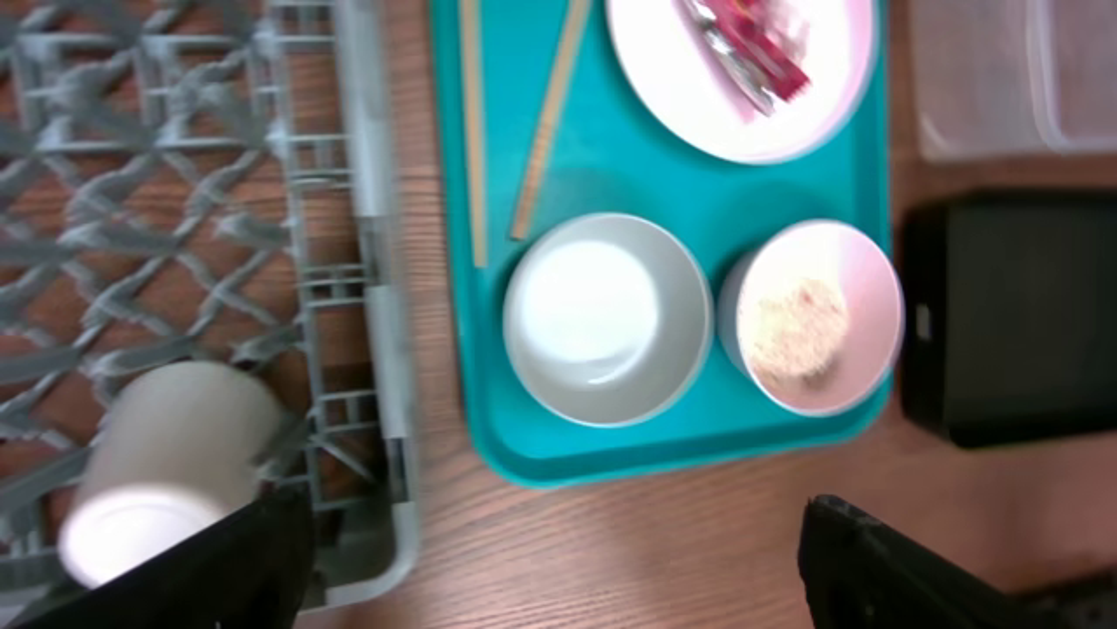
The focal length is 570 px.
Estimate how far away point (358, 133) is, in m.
0.23
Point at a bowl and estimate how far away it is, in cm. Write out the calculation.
Pixel: (606, 299)
Edges: (608, 214), (608, 425)
Span in pixels = 425 - 214 = 211 px
Actual span ≈ 12.2 cm
Distance = focal length · actual span / span in pixels = 570 · 12.2 / 211 = 33.0 cm
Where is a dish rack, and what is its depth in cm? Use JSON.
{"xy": [199, 229], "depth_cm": 30.1}
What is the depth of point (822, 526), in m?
0.09
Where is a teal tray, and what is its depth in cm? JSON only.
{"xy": [625, 168], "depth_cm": 36.3}
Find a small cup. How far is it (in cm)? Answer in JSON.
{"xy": [196, 416], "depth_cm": 24.7}
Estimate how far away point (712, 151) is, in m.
0.36
